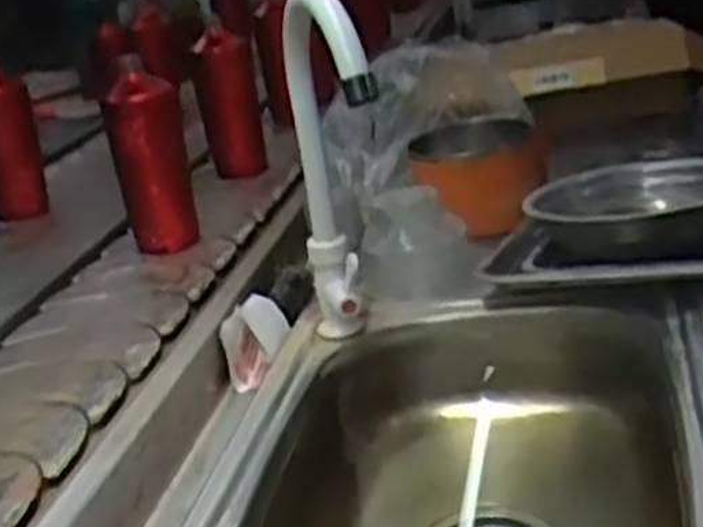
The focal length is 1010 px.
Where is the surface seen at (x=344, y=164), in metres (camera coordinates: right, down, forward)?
(-0.007, -0.100, 1.028)

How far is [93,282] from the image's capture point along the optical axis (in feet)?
3.487

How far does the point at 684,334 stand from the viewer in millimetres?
785

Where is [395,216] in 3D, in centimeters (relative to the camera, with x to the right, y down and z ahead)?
(3.9, -4.2, 91.3)

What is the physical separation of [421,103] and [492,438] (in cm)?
45.1

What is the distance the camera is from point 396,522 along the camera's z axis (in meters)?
0.955

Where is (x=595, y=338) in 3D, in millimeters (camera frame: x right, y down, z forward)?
(205, 64, 851)

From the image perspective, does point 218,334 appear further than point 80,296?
No

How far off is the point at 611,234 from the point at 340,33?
319mm

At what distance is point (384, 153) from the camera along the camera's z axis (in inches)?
40.91

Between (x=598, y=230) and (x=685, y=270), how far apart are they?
8.6cm

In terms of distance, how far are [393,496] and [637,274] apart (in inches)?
11.97

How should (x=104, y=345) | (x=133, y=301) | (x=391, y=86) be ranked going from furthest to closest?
(x=391, y=86)
(x=133, y=301)
(x=104, y=345)

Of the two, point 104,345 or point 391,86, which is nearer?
point 104,345

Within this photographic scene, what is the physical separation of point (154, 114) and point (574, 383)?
1.640 ft

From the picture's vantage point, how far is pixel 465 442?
844 millimetres

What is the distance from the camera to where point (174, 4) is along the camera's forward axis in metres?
2.156

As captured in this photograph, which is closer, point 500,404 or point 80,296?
point 500,404

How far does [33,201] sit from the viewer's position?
132.8 cm

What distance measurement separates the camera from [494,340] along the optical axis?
88.8cm

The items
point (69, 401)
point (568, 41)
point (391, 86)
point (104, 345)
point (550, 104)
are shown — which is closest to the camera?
point (69, 401)

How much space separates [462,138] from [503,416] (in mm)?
400

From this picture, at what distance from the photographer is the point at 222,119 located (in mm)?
1352
